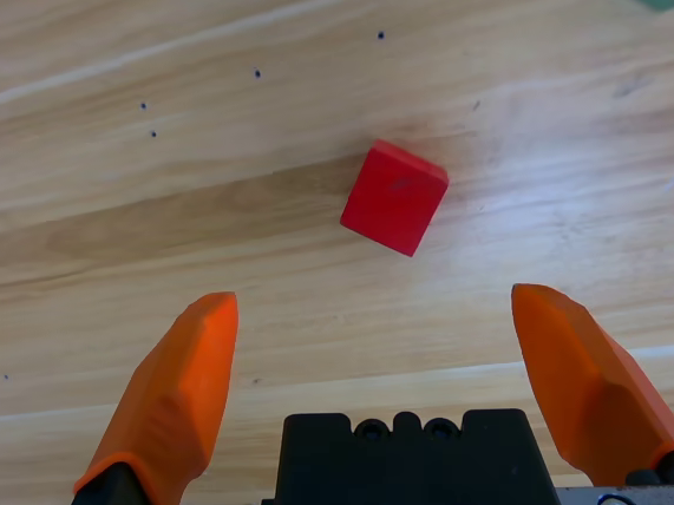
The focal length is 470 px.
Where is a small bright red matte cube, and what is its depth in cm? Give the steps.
Location: (399, 190)
Opposite edges: (357, 180), (432, 215)
Size in the image = sqrt((432 - 357)**2 + (215 - 180)**2) = 83 px
Physical size ~ 3.8 cm
Distance from the camera = focal length * physical size / size in the image = 470 * 3.8 / 83 = 21.5 cm
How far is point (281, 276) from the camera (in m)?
0.286
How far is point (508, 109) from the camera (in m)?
0.232
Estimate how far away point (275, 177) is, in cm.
26.4
